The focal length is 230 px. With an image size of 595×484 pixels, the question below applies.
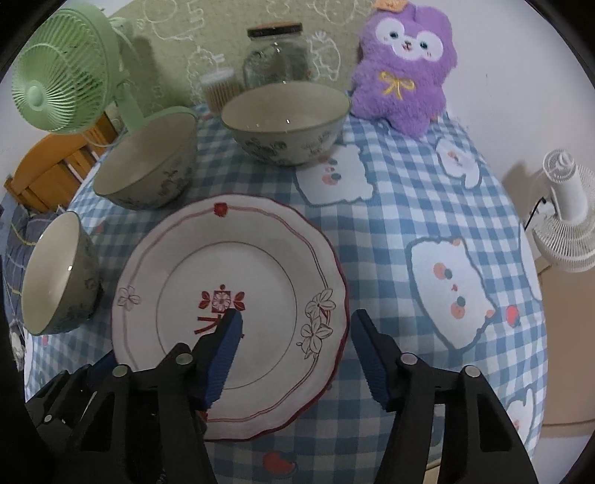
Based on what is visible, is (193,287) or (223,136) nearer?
(193,287)

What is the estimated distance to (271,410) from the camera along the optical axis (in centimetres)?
10.7

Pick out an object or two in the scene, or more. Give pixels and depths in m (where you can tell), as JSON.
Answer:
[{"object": "green fan", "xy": [63, 70]}, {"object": "small swab tub", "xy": [219, 89], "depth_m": 0.259}, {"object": "purple plush toy", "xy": [405, 63]}, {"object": "white fan", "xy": [569, 215]}, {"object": "glass jar", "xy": [275, 55]}]

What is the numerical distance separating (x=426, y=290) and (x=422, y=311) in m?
0.018

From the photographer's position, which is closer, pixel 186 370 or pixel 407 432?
pixel 407 432

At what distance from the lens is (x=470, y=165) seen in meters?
0.218

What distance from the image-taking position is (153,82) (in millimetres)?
279

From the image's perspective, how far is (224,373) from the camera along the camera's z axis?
0.081 meters

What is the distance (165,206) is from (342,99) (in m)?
0.218

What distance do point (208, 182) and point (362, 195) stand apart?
164mm

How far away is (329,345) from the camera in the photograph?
0.121 m

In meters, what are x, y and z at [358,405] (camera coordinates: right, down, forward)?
(0.043, 0.102, 0.128)

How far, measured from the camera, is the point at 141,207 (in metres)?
0.179

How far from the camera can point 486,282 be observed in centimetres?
15.9

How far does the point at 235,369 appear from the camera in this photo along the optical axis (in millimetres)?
142

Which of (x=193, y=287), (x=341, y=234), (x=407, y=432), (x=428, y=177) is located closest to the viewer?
(x=407, y=432)

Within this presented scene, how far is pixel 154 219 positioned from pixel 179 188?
0.052m

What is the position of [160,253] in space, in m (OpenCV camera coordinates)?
(-0.113, -0.002, 0.168)
